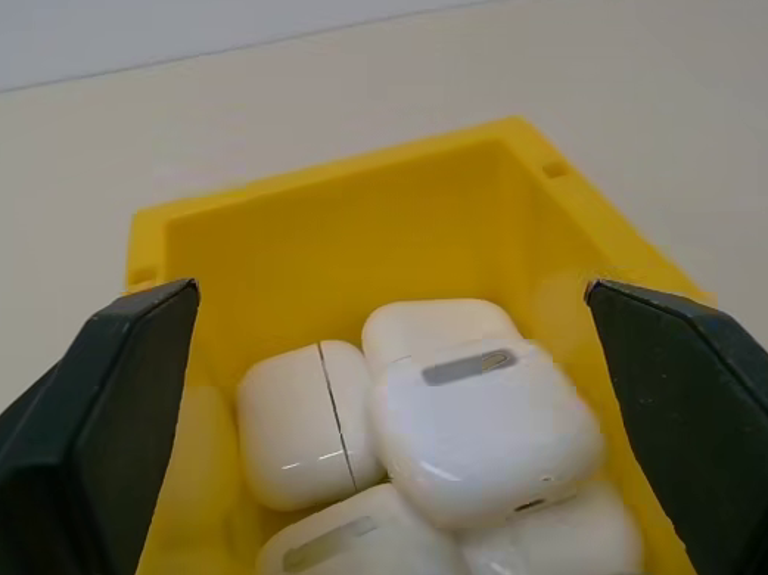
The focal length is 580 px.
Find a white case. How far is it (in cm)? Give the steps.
Location: (364, 547)
Edge pixels: (262, 549), (452, 539)
Apparent size = sqrt((452 - 262)^2 + (549 - 539)^2) = 190 px
True size: about 4.5 cm
Distance from the camera = focal length * true size / apparent size = 580 * 4.5 / 190 = 13.7 cm
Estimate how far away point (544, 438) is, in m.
0.128
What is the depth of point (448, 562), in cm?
12.7
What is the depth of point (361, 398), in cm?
16.0
